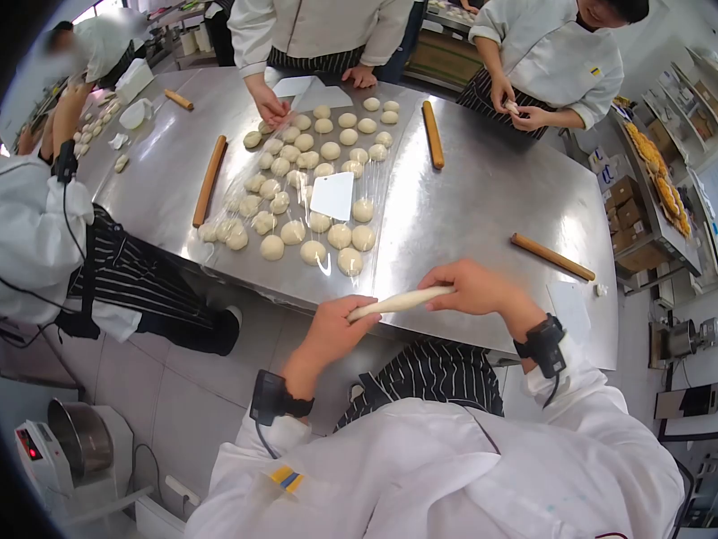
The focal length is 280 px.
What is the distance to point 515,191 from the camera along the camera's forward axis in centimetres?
69.8

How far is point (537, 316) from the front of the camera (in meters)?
0.311

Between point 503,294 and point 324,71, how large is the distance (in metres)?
0.954

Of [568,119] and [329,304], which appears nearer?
[329,304]

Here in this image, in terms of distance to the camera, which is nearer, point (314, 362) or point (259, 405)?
point (259, 405)

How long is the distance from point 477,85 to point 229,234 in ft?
3.115

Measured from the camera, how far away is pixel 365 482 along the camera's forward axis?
0.583 ft

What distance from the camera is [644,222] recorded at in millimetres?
1033

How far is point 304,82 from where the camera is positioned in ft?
2.477

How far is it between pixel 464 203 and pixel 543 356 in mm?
469

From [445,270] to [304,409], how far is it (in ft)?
0.909

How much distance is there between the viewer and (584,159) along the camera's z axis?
5.603 feet

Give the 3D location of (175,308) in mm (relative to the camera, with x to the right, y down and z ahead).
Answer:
(-554, 113, 690)

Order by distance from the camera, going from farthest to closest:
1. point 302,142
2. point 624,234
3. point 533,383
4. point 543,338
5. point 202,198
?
point 624,234
point 302,142
point 202,198
point 533,383
point 543,338

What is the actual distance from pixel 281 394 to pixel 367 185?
1.577ft

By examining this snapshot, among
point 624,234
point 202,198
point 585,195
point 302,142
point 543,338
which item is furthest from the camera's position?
point 624,234

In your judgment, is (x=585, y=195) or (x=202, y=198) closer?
(x=202, y=198)

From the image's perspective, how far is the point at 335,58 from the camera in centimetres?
76.3

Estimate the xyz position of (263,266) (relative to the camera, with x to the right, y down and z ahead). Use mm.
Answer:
(-202, -6, 560)

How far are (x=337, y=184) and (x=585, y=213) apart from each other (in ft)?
2.742

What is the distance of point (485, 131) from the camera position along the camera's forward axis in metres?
0.759

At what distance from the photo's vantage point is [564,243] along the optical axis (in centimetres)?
65.5

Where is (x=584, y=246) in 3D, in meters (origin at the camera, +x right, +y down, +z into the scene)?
(0.694, -0.074, 0.647)
